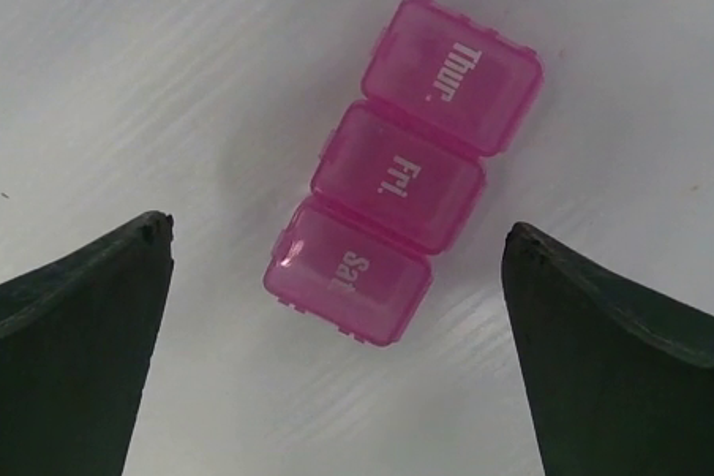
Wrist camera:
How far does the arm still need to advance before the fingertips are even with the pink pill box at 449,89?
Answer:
26 millimeters.
